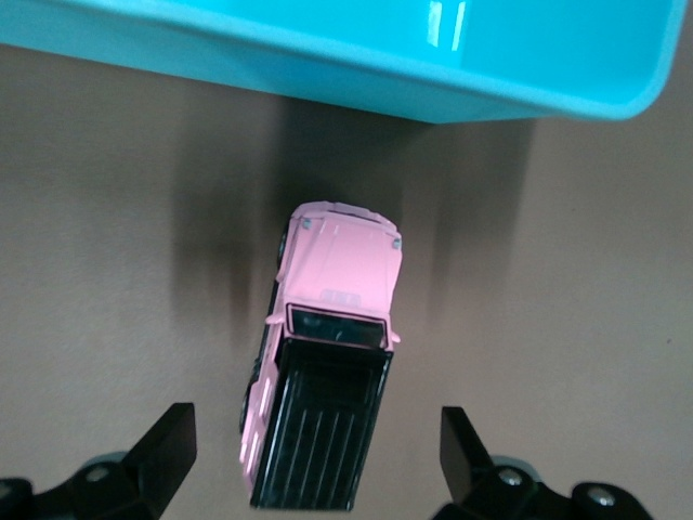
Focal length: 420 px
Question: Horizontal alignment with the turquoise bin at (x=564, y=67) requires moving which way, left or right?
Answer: Right

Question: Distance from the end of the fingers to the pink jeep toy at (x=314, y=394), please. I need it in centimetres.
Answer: Roughly 3.0 centimetres

